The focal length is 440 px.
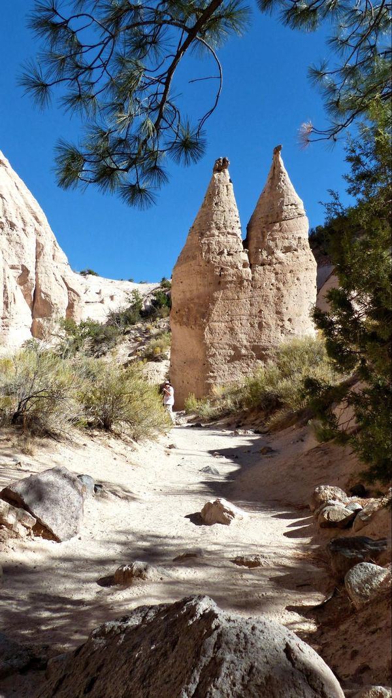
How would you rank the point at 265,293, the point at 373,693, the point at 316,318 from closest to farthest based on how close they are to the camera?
the point at 373,693
the point at 316,318
the point at 265,293

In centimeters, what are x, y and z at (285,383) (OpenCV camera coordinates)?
(198, 75, 973)

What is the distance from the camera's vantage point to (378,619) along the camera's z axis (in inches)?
69.0

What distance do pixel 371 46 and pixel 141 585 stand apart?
16.1ft

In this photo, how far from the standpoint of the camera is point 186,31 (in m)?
3.89

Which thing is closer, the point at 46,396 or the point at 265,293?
the point at 46,396

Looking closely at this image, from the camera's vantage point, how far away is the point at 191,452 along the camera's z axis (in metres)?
7.45

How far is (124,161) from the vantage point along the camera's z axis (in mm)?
4590

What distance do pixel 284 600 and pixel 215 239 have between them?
37.5 feet

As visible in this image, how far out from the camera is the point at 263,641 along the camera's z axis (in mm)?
1298

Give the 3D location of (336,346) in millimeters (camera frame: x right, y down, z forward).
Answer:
(735, -14, 2314)

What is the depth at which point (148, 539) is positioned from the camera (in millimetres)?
3598

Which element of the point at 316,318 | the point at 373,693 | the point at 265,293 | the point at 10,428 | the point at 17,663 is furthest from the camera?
the point at 265,293

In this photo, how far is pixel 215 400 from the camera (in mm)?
12039

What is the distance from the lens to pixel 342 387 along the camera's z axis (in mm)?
2355

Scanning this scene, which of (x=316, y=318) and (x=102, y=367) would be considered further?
(x=102, y=367)

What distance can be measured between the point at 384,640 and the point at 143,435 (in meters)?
5.60

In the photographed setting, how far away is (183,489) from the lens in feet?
17.4

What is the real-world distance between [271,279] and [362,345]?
11.0 meters

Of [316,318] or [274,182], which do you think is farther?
[274,182]

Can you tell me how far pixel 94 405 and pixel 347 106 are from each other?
4751 mm

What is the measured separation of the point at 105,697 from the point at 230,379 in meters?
11.2

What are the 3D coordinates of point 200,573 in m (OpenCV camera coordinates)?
(0.03, 1.44, 2.84)
